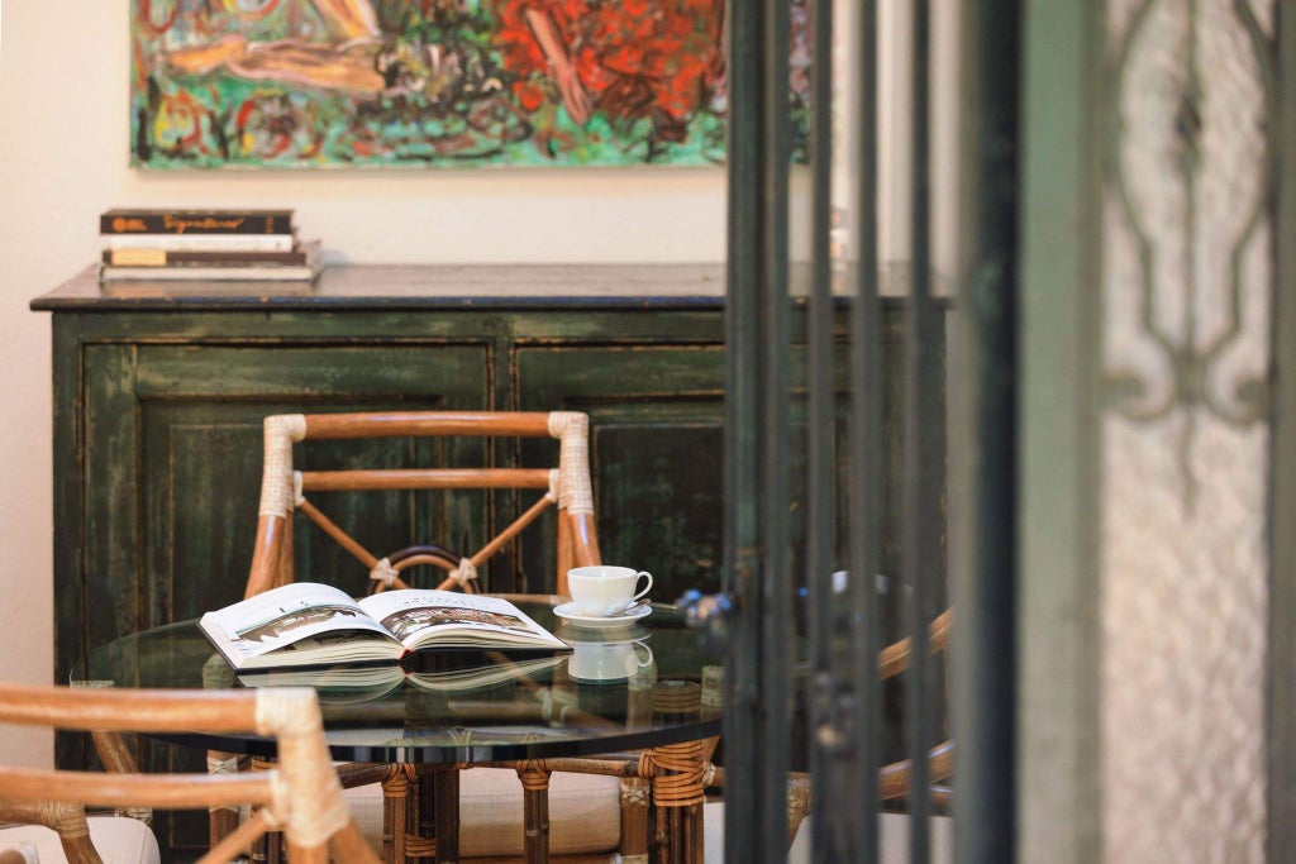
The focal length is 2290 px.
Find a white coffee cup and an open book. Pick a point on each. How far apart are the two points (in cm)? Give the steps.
White coffee cup: pixel (605, 588), depth: about 353.1 cm
Open book: pixel (365, 626), depth: about 328.2 cm
Offset across the image: about 34.2 cm
Depth offset = 353.1 - 328.2 = 24.9 cm
Straight-line distance = sqrt(offset across the image^2 + depth offset^2) = sqrt(34.2^2 + 24.9^2) = 42.3 cm
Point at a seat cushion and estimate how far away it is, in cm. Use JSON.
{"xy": [504, 812], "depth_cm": 375.8}
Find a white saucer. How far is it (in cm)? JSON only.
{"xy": [601, 619], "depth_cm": 353.9}
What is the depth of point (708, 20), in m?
5.174
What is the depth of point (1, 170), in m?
5.165
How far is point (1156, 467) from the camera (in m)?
1.734
